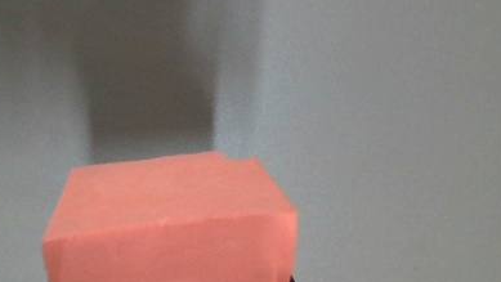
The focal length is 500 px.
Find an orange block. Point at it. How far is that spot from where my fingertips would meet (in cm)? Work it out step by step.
Where the fingertips would meet: at (177, 276), depth ≈ 16.4 cm
Orange block: at (169, 250), depth ≈ 12.1 cm
Ahead = object depth - fingertip depth = 12.1 - 16.4 = -4.3 cm
Right of the fingertips ≈ 0.1 cm
Down from the fingertips ≈ -2.2 cm
Distance = √(ahead² + right² + down²) = √((-4.3)² + 0.1² + (-2.2)²) = 4.8 cm
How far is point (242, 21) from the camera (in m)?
0.25
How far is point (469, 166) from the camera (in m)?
0.28
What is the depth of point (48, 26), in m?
0.24
